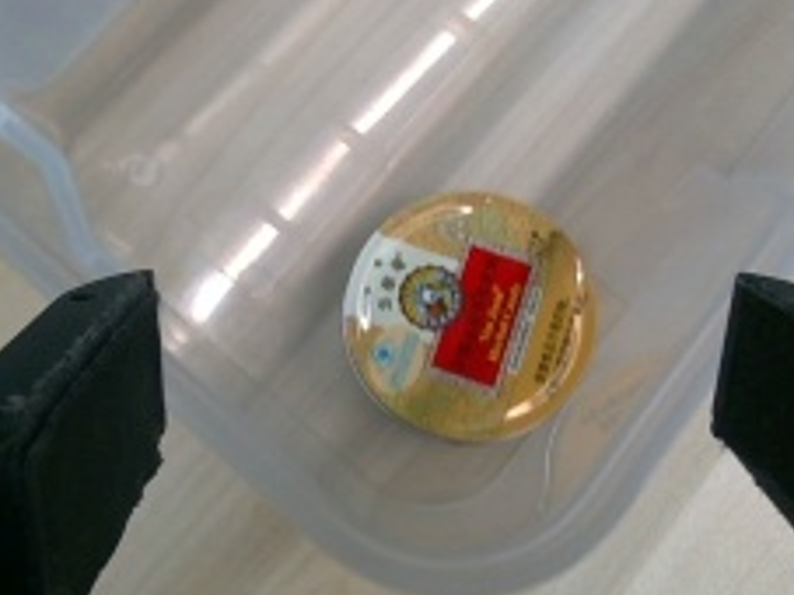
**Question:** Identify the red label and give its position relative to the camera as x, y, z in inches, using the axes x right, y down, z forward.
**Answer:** (1.0, 0.5, 8.2)

